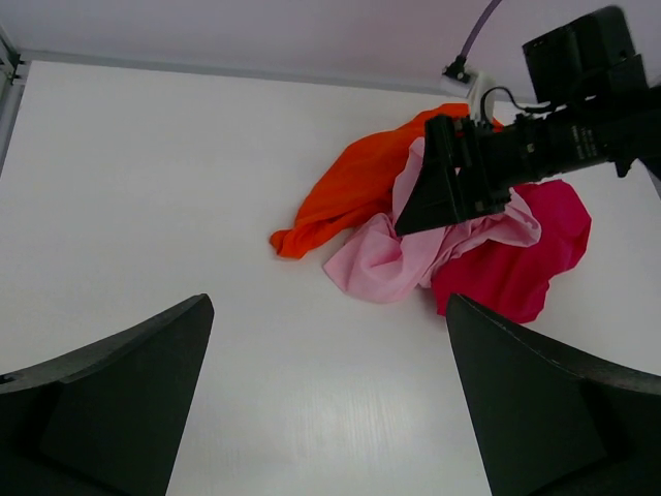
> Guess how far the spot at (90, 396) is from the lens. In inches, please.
Approximately 3.0 inches
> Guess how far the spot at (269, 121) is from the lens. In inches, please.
Approximately 25.5 inches
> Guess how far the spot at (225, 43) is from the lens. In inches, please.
Approximately 25.5 inches
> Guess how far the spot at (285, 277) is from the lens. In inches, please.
Approximately 21.8 inches
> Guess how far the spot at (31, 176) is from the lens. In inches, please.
Approximately 21.3 inches
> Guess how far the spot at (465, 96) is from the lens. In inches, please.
Approximately 15.7 inches
